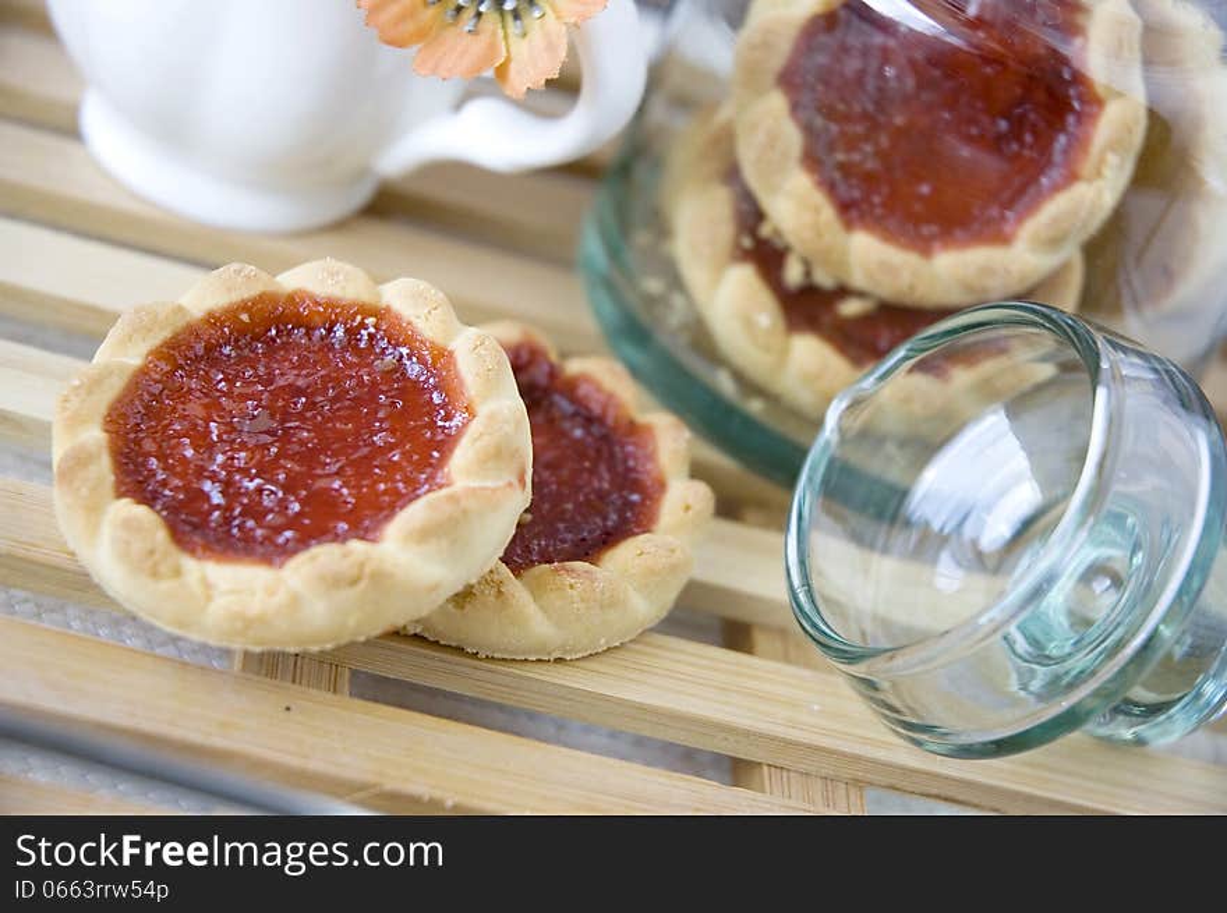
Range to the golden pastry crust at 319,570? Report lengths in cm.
34.1 cm
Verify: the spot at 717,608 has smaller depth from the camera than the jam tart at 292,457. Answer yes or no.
No
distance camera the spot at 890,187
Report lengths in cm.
42.3 cm
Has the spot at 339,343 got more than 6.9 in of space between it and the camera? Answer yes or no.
Yes
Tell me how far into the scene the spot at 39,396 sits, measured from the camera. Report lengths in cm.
39.9 cm
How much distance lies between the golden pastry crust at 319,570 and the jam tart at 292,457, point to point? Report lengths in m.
0.026 m
